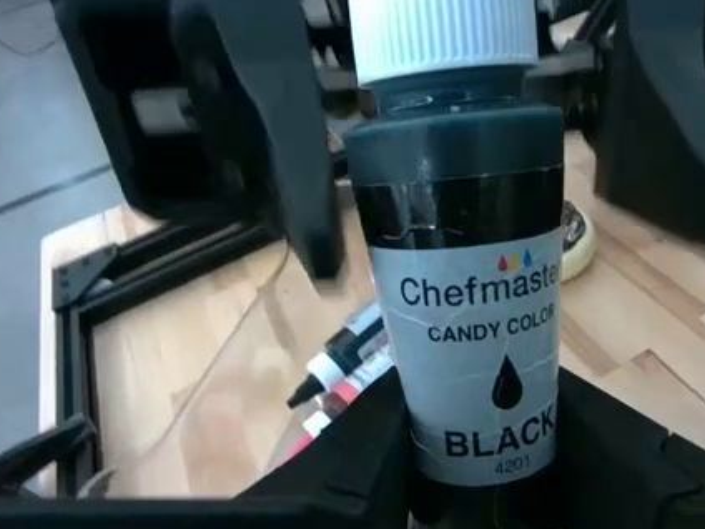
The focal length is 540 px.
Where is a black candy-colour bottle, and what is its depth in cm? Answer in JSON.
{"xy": [458, 153], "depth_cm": 6.9}
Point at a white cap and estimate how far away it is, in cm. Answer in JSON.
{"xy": [424, 29], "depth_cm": 6.8}
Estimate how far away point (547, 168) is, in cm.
7.4
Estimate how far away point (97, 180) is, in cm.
240.2
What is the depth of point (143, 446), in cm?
37.9
